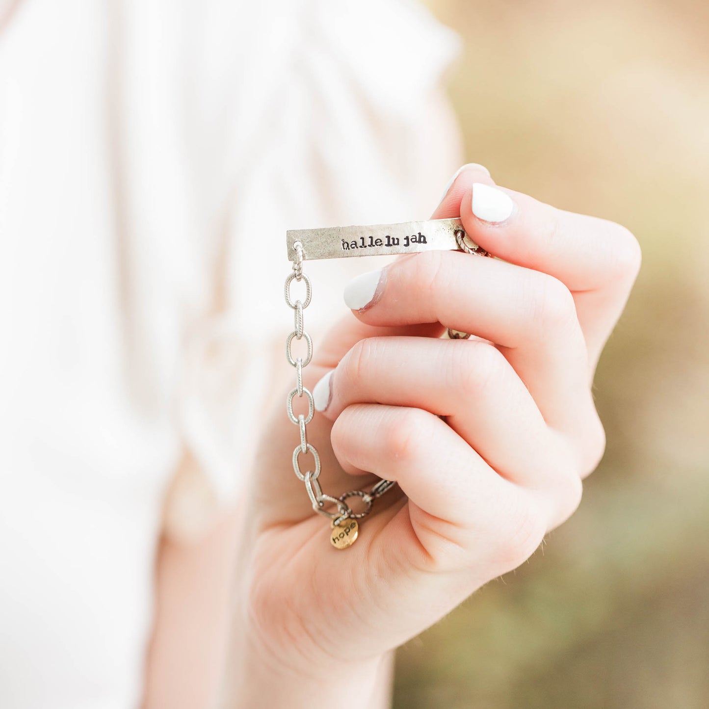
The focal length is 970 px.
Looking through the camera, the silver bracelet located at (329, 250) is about 0.195 meters away.
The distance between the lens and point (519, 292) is 0.187 meters.
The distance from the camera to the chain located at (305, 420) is 0.224 meters.
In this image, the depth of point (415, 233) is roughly 0.190 meters.
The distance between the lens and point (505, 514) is 0.193 meters.
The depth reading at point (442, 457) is 0.185 meters.
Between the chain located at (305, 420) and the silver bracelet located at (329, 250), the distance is 0.047 meters.
